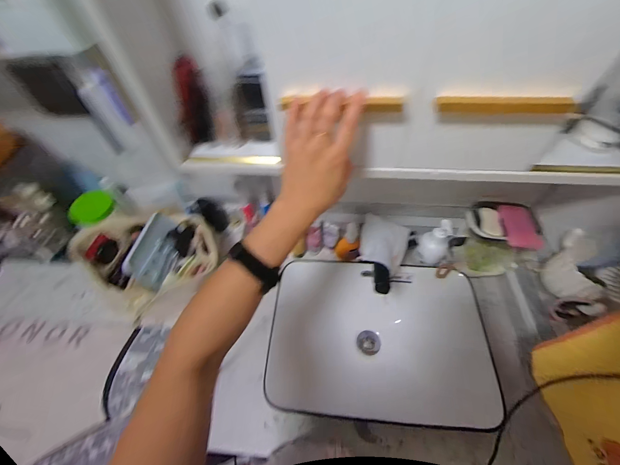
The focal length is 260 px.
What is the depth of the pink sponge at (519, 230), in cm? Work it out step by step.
Edges: (513, 204), (527, 249)
Actual span ≈ 9.4 cm
Span in pixels = √((527 - 513)² + (249 - 204)²) = 47 px
Depth = focal length · actual span / span in pixels = 260 · 9.4 / 47 = 52.0 cm
